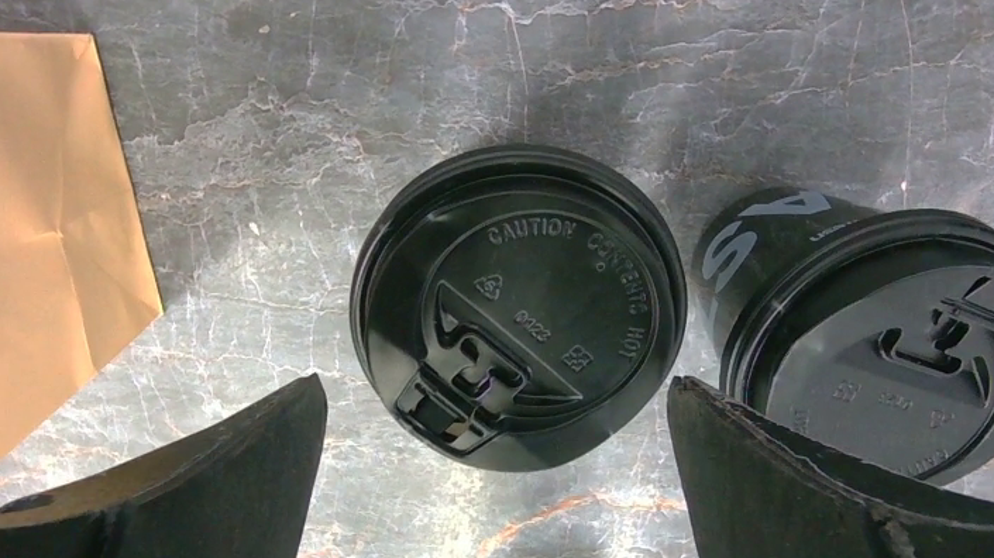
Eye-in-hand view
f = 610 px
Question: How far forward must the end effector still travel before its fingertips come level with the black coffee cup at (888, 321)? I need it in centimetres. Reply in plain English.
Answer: In the gripper's forward direction, the gap from the tips to the black coffee cup at (888, 321) measures 1.5 centimetres.

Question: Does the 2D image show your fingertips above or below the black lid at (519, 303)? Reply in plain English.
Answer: The fingertips appear below the black lid at (519, 303) in the 2D image.

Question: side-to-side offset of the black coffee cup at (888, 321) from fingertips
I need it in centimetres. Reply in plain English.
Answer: I need to move sideways to line up with the black coffee cup at (888, 321), and the move is 10.0 centimetres to the right.

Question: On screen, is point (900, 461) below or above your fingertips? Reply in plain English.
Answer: Point (900, 461) appears below the fingertips in the picture.

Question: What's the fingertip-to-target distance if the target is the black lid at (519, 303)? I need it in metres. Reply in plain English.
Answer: The gap from the gripper tips to the black lid at (519, 303) is around 0.022 metres.

